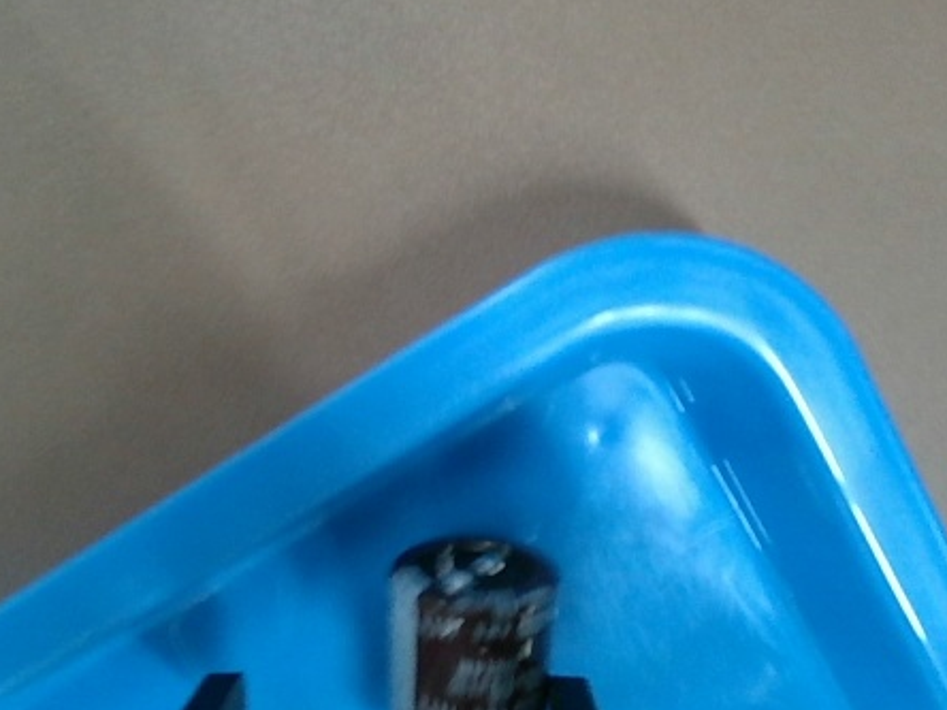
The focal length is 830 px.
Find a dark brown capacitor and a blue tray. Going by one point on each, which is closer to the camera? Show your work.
Dark brown capacitor: pixel (476, 700), depth: about 13.8 cm
Blue tray: pixel (719, 288), depth: about 11.7 cm
Depths: 11.7 < 13.8
Closer: blue tray
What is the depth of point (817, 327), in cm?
11.8
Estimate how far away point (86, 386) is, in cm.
15.4
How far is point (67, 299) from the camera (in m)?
0.149
